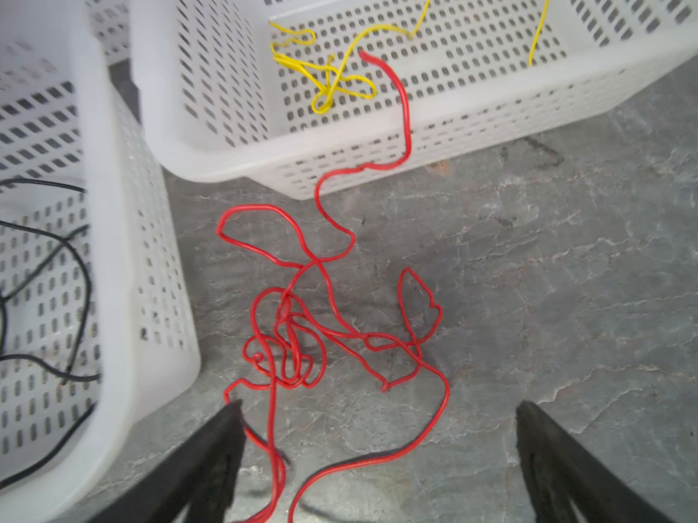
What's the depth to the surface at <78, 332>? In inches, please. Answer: The camera is 9.0 in from the surface at <78, 332>.
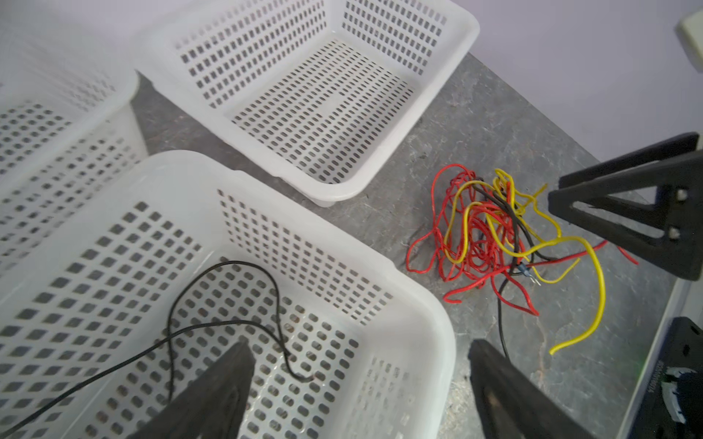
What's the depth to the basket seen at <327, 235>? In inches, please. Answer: The camera is 7.2 in from the basket seen at <327, 235>.
